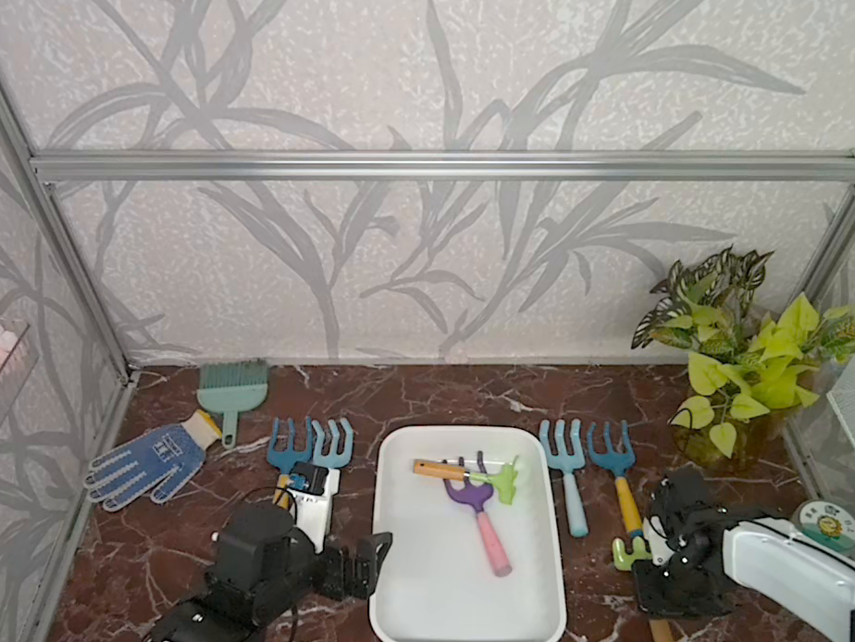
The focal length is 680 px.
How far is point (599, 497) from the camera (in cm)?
105.5
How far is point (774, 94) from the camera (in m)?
0.91
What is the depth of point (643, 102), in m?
0.92
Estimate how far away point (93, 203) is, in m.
1.02
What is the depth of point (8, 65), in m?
0.87
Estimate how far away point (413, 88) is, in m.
0.90
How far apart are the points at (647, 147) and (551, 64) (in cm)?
19.2
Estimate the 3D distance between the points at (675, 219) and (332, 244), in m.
0.54
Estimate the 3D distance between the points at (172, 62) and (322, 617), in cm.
75.3
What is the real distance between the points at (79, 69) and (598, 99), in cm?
68.0
